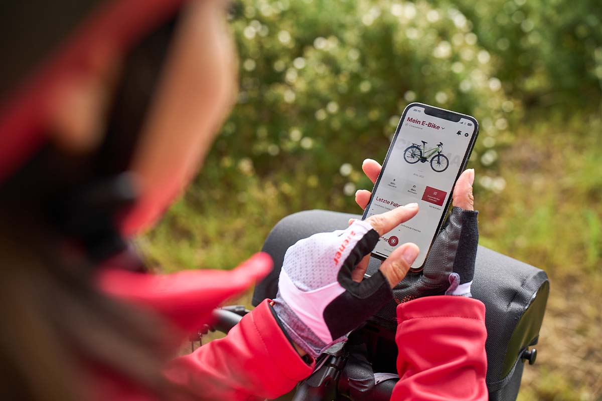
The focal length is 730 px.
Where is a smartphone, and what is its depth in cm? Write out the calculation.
Location: (422, 175)
Edges: (383, 259), (443, 110)
Apparent size = √((443 - 383)² + (259 - 110)²) = 161 px
True size ≈ 13.2 cm
Depth = focal length × true size / apparent size = 730 × 13.2 / 161 = 59.9 cm
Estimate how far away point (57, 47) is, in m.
0.318
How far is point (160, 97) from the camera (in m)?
0.351
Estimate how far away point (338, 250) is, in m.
0.511
